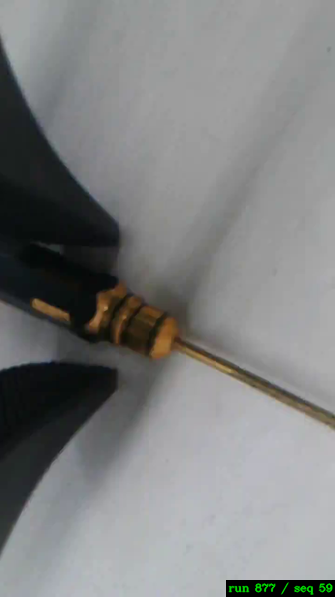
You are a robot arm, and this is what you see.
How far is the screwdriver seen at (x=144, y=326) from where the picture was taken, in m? 0.100 metres
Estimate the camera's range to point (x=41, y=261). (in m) 0.106 metres
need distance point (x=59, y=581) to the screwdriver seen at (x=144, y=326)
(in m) 0.078 metres
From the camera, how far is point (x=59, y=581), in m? 0.117 metres
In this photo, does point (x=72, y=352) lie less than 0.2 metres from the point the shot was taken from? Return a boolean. True
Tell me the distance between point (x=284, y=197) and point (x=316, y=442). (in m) 0.059 metres
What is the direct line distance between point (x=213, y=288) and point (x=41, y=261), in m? 0.044 metres
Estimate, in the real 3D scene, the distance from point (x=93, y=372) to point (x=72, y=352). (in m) 0.014 metres
